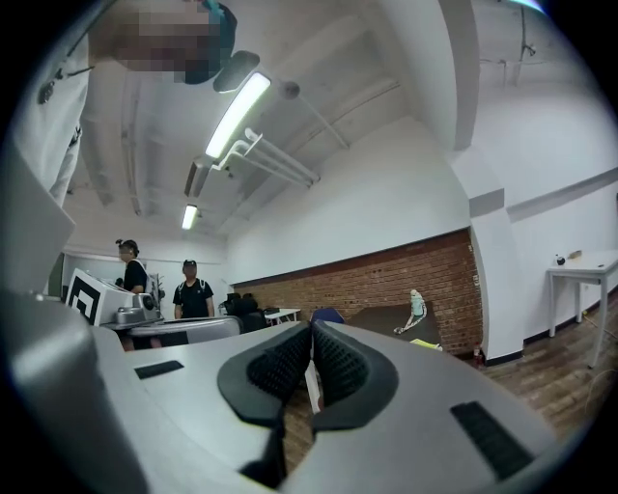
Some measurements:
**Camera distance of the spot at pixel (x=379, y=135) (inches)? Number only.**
68.5

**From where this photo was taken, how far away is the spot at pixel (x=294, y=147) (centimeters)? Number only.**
210.2

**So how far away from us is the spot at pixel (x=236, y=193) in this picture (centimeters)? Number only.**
301.8

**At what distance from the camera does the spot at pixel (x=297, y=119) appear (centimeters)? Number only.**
171.1

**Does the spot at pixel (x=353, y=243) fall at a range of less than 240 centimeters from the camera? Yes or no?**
Yes

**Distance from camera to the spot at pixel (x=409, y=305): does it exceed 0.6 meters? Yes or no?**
Yes

